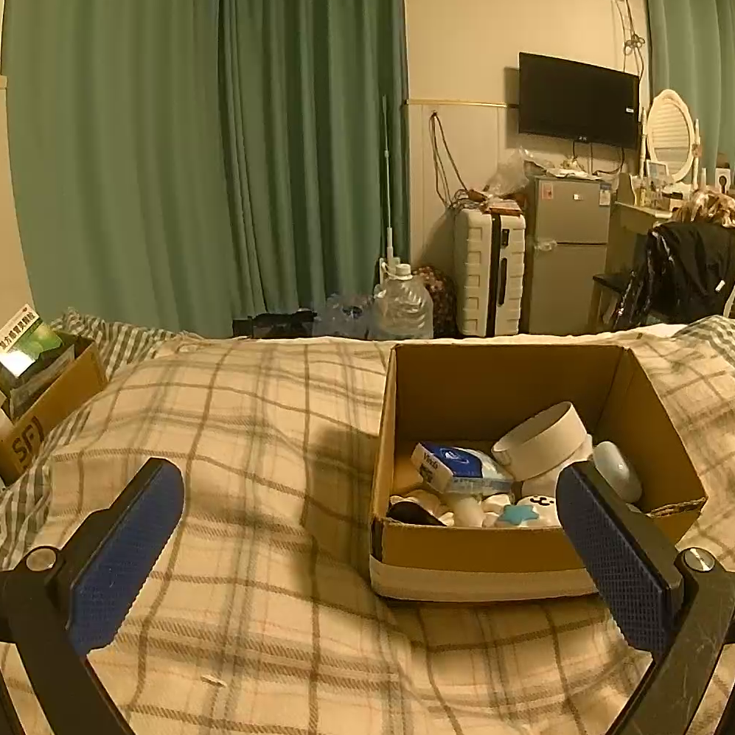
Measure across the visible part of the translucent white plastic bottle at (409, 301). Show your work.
True size ≈ 23.7 cm
Opposite edges: (373, 301), (431, 301)
Size in pixels = 431 − 373 = 58 px
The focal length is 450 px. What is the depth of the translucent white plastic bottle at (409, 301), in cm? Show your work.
Distance = focal length × true size ÷ size in pixels = 450 × 23.7 ÷ 58 = 183.9 cm
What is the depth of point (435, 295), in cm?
211.7
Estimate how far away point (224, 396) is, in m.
0.393
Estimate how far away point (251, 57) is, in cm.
196.1
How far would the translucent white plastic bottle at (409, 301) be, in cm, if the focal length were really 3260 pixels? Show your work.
Distance = focal length × true size ÷ size in pixels = 3260 × 23.7 ÷ 58 = 1332.1 cm
